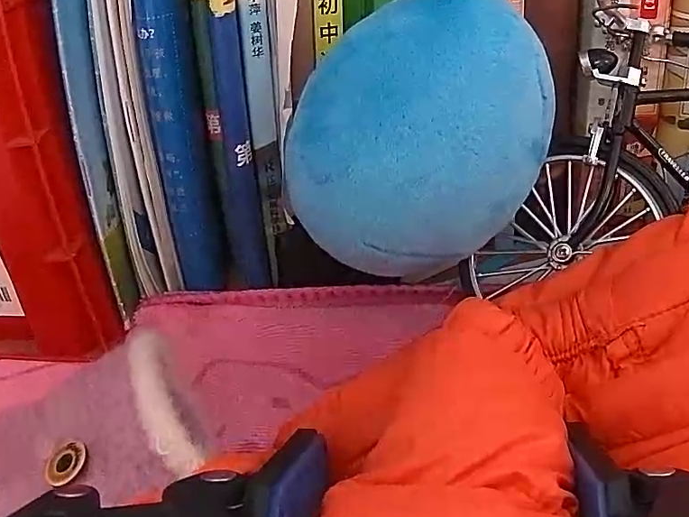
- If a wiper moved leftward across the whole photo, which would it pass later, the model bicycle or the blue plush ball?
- The blue plush ball.
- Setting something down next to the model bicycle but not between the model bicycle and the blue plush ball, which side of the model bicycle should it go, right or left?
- Right.
